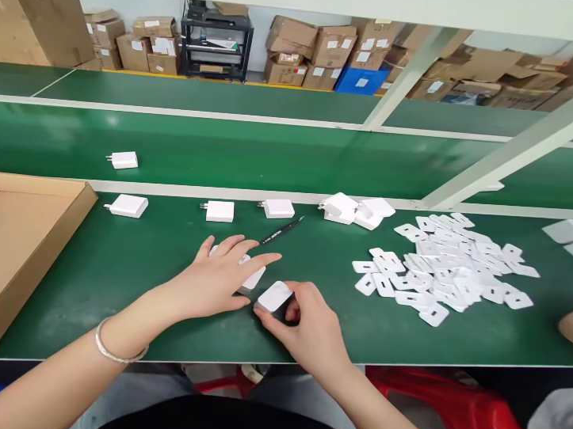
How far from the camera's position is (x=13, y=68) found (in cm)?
70.6

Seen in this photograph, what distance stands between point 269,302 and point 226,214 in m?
0.215

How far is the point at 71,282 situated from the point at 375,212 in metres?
0.563

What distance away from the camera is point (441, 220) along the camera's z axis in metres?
0.655

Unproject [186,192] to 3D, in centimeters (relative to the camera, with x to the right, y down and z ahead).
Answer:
(-19.5, -5.8, 46.3)

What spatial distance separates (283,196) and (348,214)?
0.455 ft

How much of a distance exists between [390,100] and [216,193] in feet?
2.278

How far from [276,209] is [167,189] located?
0.742ft

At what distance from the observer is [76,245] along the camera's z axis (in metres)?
0.376

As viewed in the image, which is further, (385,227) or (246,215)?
(385,227)

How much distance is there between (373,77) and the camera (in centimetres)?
282.9

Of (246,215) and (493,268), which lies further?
(493,268)

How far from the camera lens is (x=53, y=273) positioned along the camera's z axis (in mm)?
341

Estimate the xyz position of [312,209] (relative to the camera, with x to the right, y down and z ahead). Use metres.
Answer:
(0.051, -0.016, 0.557)

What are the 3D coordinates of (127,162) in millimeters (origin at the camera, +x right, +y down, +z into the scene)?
(-361, -158, 503)

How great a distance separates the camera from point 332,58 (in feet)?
8.167

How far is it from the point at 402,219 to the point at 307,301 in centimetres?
37.6

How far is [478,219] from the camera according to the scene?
0.704 metres

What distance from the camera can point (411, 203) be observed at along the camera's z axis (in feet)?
2.180

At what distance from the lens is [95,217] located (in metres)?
0.417
